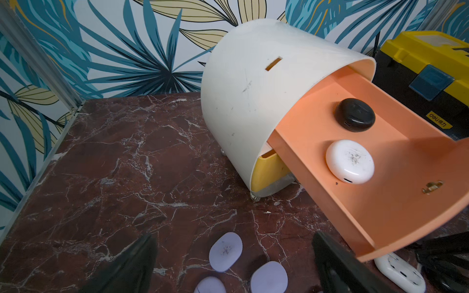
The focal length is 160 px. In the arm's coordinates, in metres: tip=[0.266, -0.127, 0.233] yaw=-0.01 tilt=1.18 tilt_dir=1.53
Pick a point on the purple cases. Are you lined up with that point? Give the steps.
Purple cases: at (225, 251)
Where the gripper would land if lowered vertically: (222, 275)
Offset right in the image ≈ 0.004 m
Offset up in the image ≈ 0.027 m
Image right, in the arm's axes = (cos(yaw), sin(yaw)) = (cos(-0.01), sin(-0.01)) = (1.000, -0.010)
Image up, in the arm's axes = (-sin(yaw), cos(yaw)) = (0.010, 1.000)
Move = offset right * image right + offset up * image up = 0.004 * (1.000, -0.010) + 0.027 * (0.010, 1.000) = (0.004, 0.027) m
New position = tip + move = (0.266, -0.127) + (0.004, 0.027) = (0.270, -0.100) m
Length of the move = sqrt(0.004^2 + 0.027^2) = 0.027 m
Lined up (within 0.02 m)? 0.027 >= 0.02, so no
